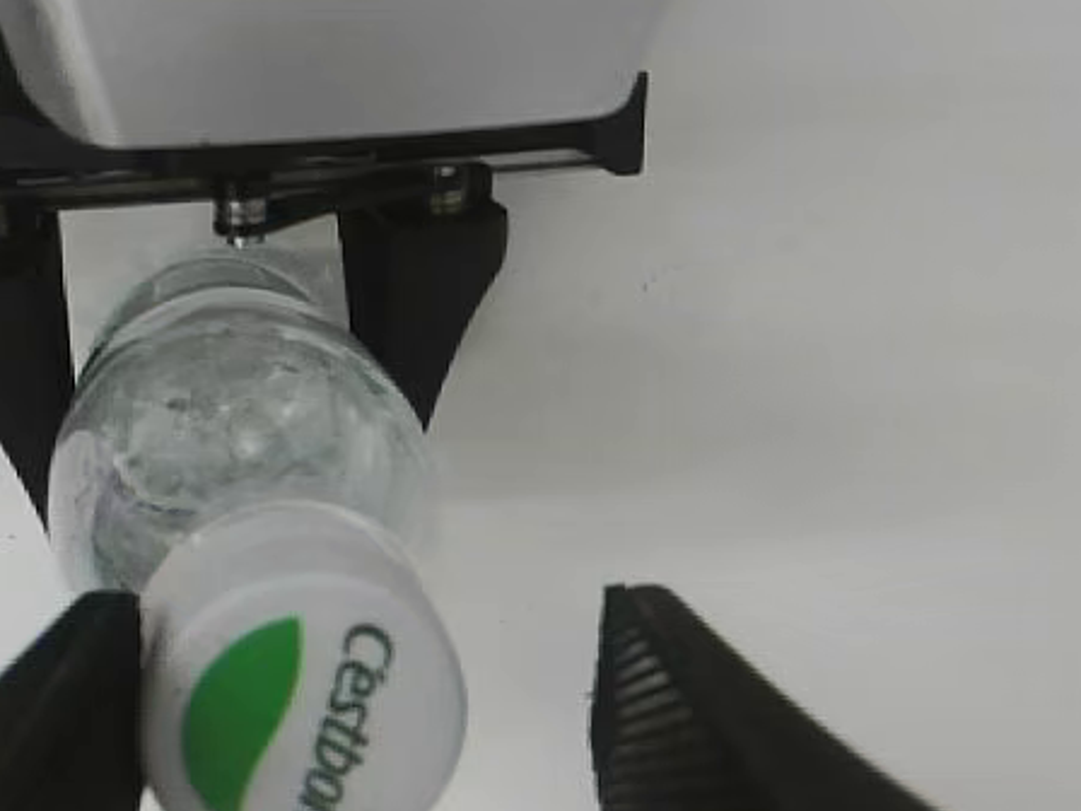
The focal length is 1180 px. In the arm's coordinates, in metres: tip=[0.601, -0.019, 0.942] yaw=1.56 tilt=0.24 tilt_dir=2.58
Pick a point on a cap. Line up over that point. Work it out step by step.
Cap: at (307, 703)
Going straight down, the gripper lands at: (378, 679)
Gap right in the image ≈ -0.008 m
Gap up in the image ≈ 0.002 m
Image right, in the arm's axes = (cos(yaw), sin(yaw)) = (cos(1.56), sin(1.56)) = (0.011, 1.000)
Image up, in the arm's axes = (-sin(yaw), cos(yaw)) = (-1.000, 0.011)
Move = gap right × image right + gap up × image up = -0.008 × (0.011, 1.000) + 0.002 × (-1.000, 0.011) = (-0.002, -0.008) m
Target = tip + move = (0.601, -0.019) + (-0.002, -0.008) = (0.599, -0.027) m
Distance to move = √((-0.002)² + (-0.008)²) = 0.008 m
Already lined up (within 0.02 m)? 0.008 < 0.02, so yes
